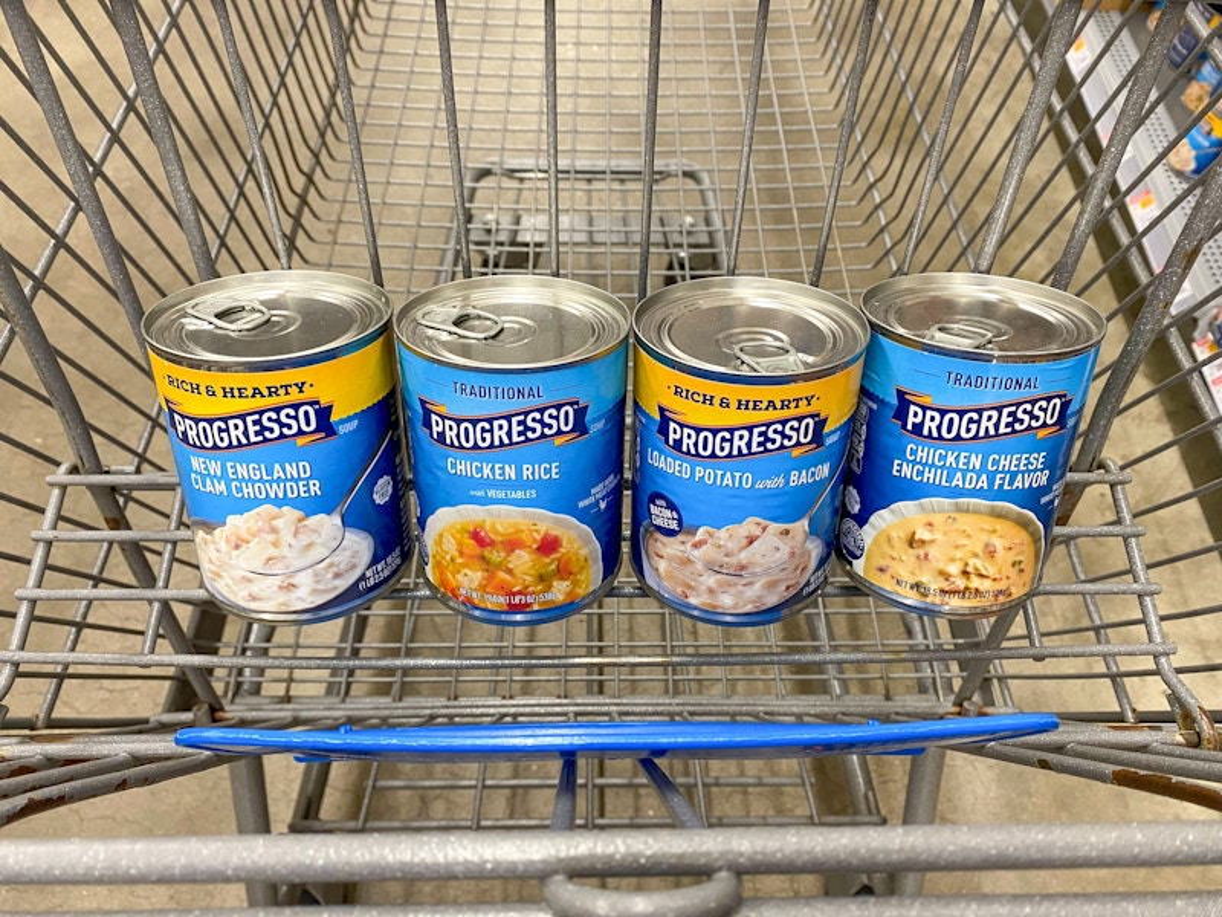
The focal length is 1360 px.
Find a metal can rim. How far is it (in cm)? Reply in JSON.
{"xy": [260, 285], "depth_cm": 48.9}
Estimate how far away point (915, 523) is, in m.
0.464
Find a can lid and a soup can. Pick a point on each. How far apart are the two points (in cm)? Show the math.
Can lid: at (266, 317), depth ≈ 47.2 cm
Soup can: at (284, 439), depth ≈ 43.9 cm
Offset in the image plane ≈ 4.5 cm
Depth offset = 47.2 - 43.9 = 3.3 cm
Total distance = √(offset in the image plane² + depth offset²) = √(4.5² + 3.3²) = 5.6 cm
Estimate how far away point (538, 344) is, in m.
0.469
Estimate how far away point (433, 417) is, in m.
0.443
